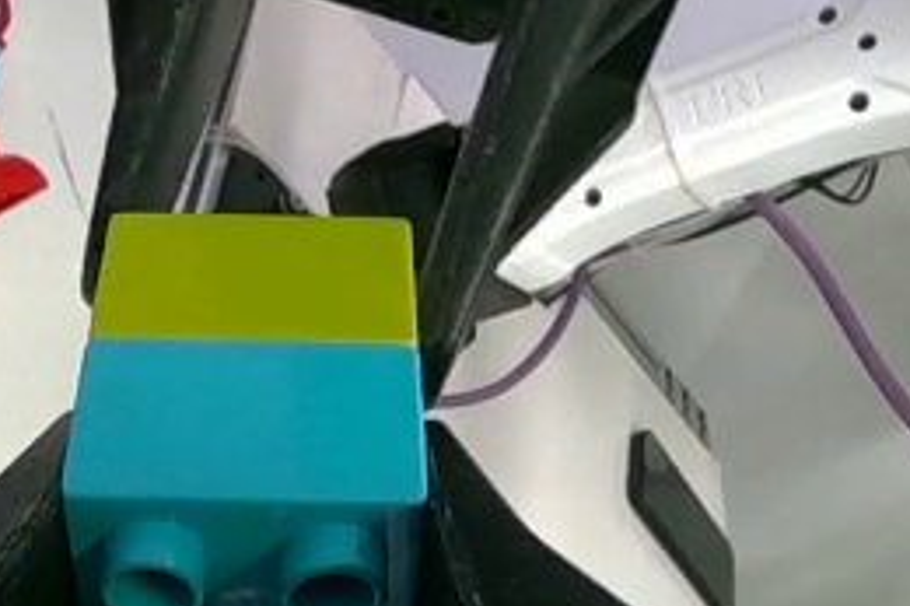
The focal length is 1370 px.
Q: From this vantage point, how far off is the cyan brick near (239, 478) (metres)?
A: 0.116
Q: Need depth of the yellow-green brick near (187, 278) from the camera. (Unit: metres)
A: 0.134
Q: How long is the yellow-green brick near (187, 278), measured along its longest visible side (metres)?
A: 0.031
